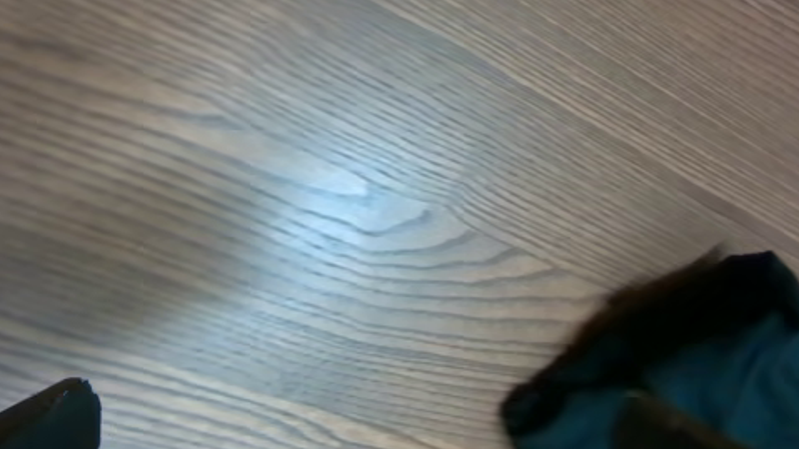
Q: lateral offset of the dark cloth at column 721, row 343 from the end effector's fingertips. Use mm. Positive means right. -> +226
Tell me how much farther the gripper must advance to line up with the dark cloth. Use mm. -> 196
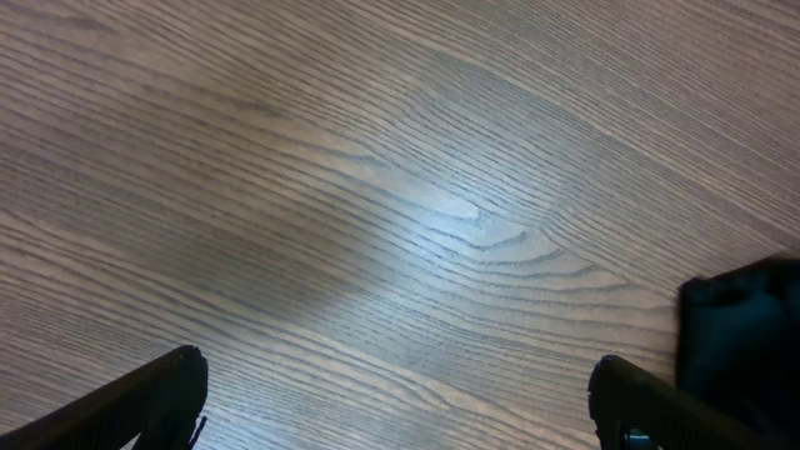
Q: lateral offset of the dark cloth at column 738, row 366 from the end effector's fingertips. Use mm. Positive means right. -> +269
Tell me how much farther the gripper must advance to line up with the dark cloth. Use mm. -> 168
